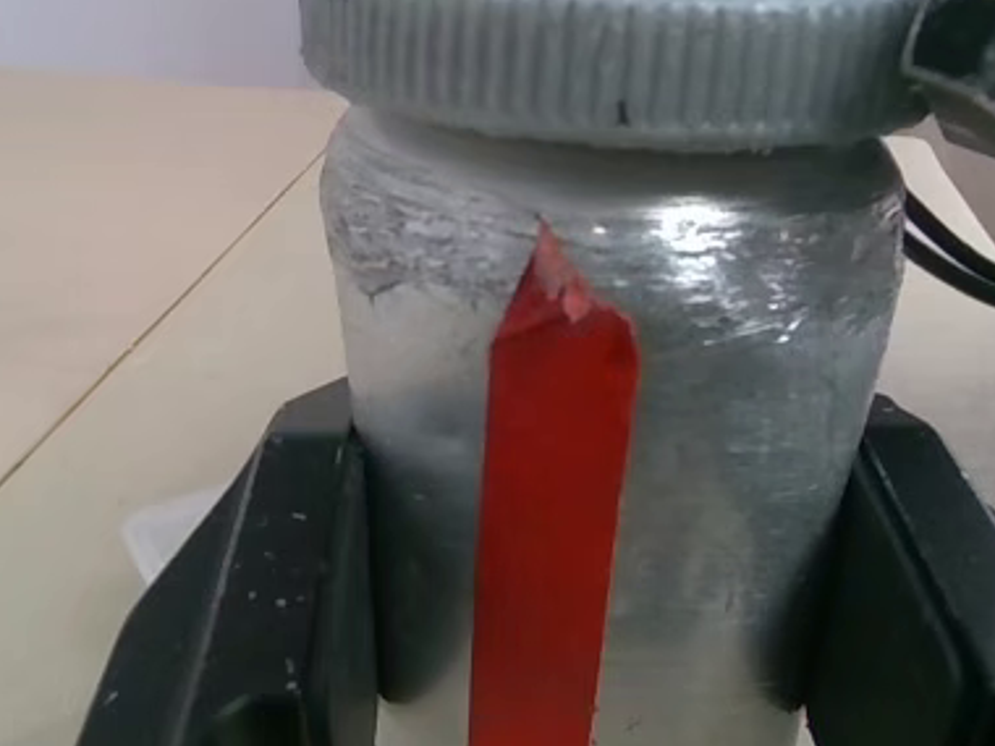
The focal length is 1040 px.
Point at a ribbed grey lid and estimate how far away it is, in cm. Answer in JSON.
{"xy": [598, 35], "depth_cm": 5.7}
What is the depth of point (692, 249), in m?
0.061
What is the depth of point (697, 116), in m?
0.058
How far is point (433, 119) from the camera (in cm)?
6.2
